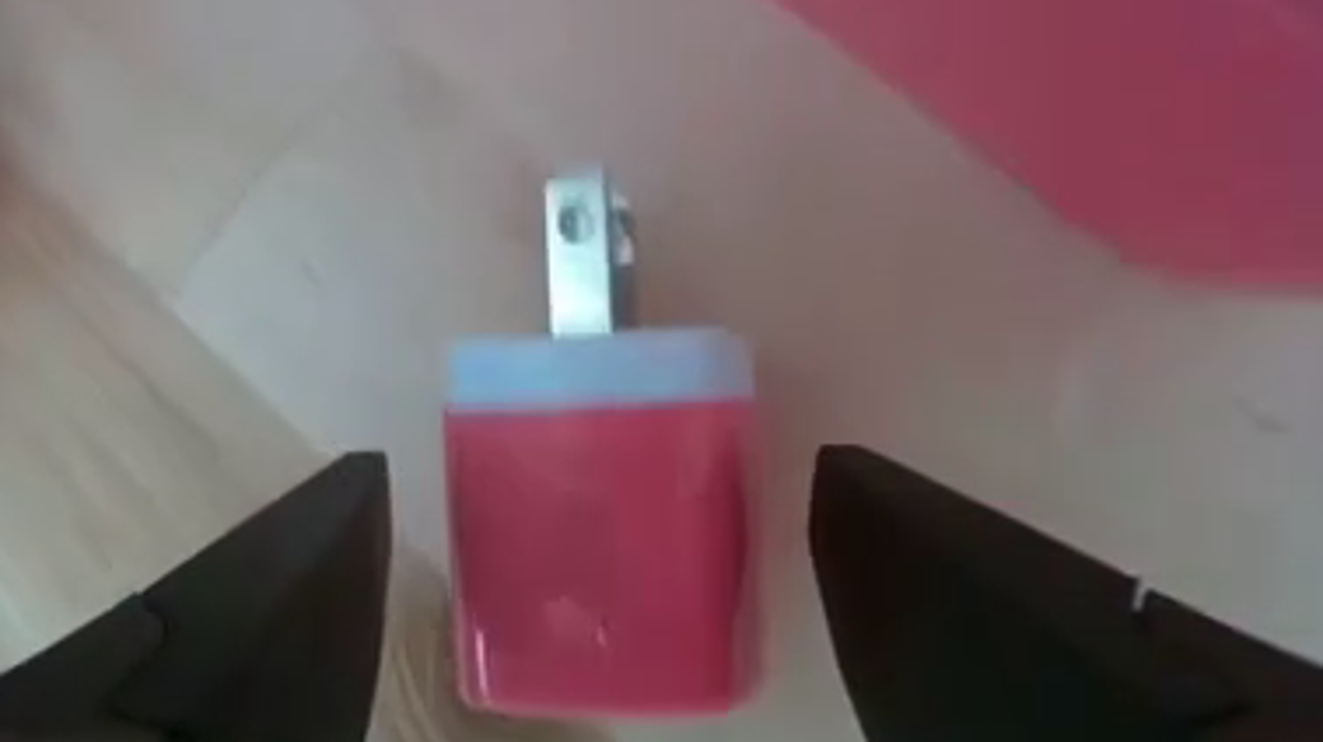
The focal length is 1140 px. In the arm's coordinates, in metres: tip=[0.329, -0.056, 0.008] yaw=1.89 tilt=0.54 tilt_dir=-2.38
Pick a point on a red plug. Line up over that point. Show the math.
Red plug: at (596, 530)
Spot straight below the gripper: (617, 499)
Offset right in the picture ≈ -0.001 m
Offset up in the picture ≈ -0.002 m
Picture right, in the arm's axes = (cos(yaw), sin(yaw)) = (cos(1.89), sin(1.89)) = (-0.314, 0.949)
Picture up, in the arm's axes = (-sin(yaw), cos(yaw)) = (-0.949, -0.314)
Move = offset right × picture right + offset up × picture up = -0.001 × (-0.314, 0.949) + (-0.002) × (-0.949, -0.314) = (0.002, 0.000) m
Goal = tip + move = (0.329, -0.056) + (0.002, 0.000) = (0.331, -0.056) m
Distance to move = √(0.002² + 0.000²) = 0.002 m
Lined up already (within 0.02 m)? 0.002 < 0.02, so yes
